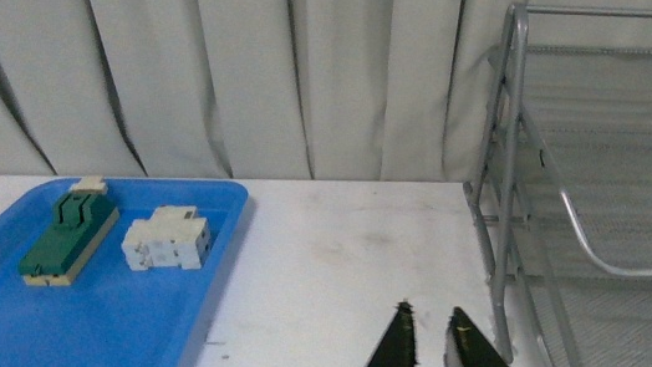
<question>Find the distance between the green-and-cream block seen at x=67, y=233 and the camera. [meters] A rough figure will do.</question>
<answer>0.51 meters</answer>
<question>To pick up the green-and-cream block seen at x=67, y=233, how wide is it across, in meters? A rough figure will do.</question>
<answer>0.05 meters</answer>
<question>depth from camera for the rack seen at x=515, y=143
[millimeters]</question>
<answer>417 millimeters</answer>
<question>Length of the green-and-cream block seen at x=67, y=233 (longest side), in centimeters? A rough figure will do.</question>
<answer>13 centimeters</answer>
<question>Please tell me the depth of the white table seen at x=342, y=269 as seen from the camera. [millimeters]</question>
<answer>524 millimeters</answer>
